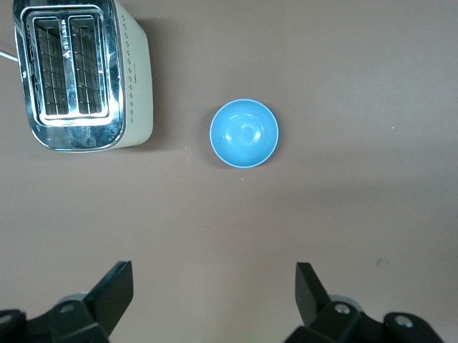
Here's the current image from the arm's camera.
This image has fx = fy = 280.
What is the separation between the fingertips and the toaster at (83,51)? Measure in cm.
44.1 centimeters
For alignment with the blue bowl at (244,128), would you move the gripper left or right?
Right
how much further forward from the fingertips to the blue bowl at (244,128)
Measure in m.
0.426 meters
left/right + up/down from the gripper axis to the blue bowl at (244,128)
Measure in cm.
Right 3.7 centimeters, up 12.2 centimeters
